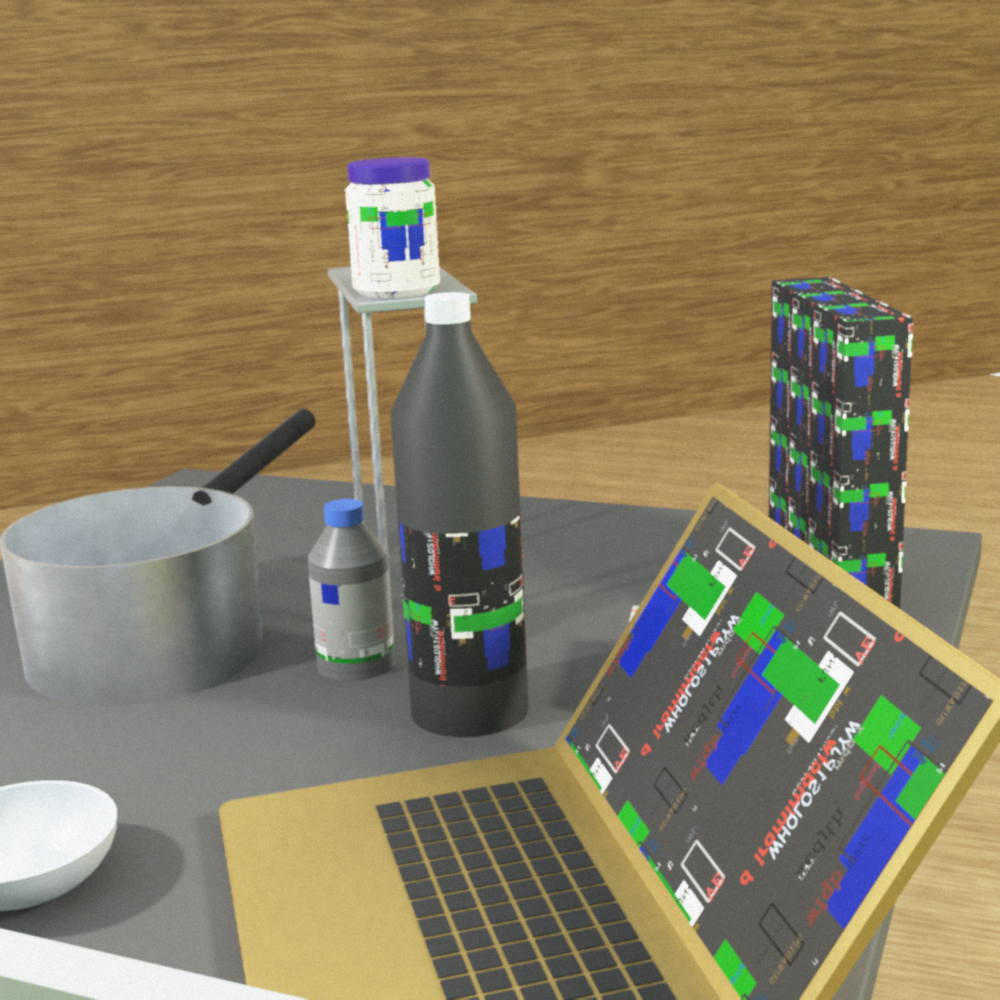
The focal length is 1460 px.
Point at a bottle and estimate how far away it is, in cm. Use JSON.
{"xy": [350, 597], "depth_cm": 112.5}
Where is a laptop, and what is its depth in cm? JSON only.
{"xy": [647, 808], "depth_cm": 86.9}
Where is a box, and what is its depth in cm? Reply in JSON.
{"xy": [840, 426], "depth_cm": 110.0}
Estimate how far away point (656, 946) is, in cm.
78.0
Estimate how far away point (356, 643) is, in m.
1.137
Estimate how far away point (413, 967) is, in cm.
77.2
